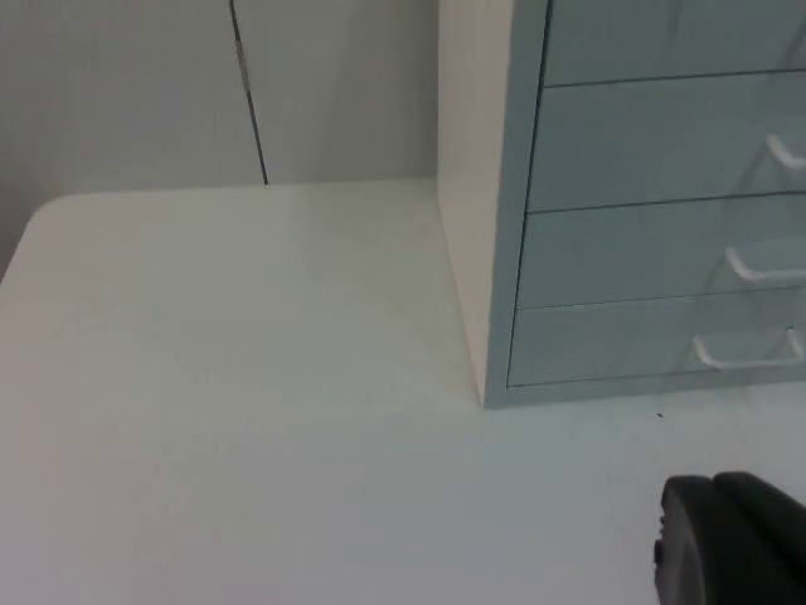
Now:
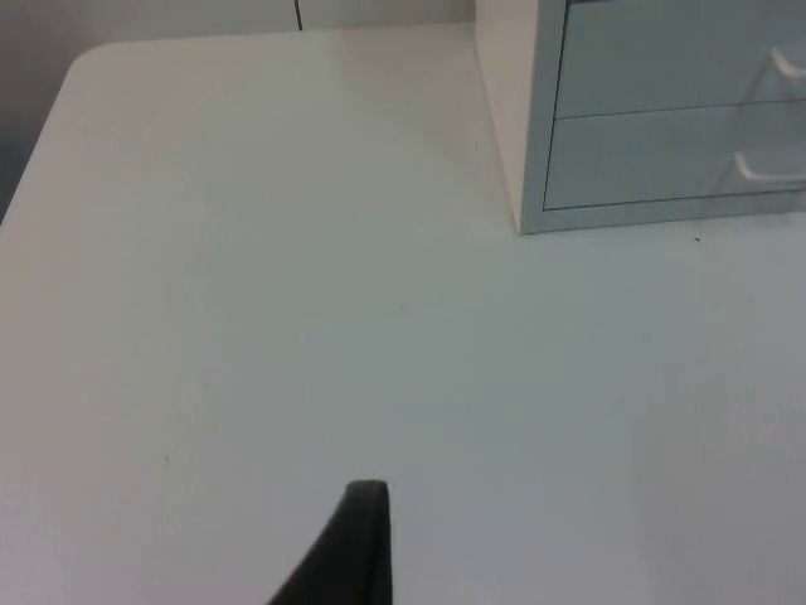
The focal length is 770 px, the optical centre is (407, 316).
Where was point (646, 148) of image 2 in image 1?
[607, 333]
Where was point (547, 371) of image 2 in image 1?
[514, 567]
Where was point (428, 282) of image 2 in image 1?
[392, 463]
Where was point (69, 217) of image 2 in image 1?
[21, 389]
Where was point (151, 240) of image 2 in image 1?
[106, 415]
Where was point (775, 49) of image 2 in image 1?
[729, 249]
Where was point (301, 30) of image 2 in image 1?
[266, 185]
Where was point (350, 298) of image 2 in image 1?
[311, 481]
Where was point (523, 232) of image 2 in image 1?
[486, 405]
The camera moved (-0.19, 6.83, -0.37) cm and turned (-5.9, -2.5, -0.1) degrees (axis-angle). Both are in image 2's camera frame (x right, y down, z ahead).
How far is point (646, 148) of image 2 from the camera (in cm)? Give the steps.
In image 1: (607, 333)
Lens distortion: small
Corrected for the turn = (607, 333) rotated by (5.9, 2.5, 0.1) degrees = (644, 254)
Parallax in y = 254 − 148 = 106 px
Pixels from centre = 254 − 316 = -62 px
Depth = (focal length × move down − pixels from centre × move ahead) / parallax = (770 × 6.83 − (-62) × (-0.37)) / 106 = (5259.1 − 22.94) / 106 = 5236.16 / 106 = 49.4 cm
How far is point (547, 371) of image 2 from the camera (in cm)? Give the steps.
In image 1: (514, 567)
Lens distortion: small
Corrected for the turn = (514, 567) rotated by (5.9, 2.5, 0.1) degrees = (545, 483)
Parallax in y = 483 − 371 = 112 px
Pixels from centre = 483 − 316 = 167 px
Depth = (focal length × move down − pixels from centre × move ahead) / parallax = (770 × 6.83 − 167 × (-0.37)) / 112 = (5259.1 − (-61.79)) / 112 = 5320.89 / 112 = 47.5 cm
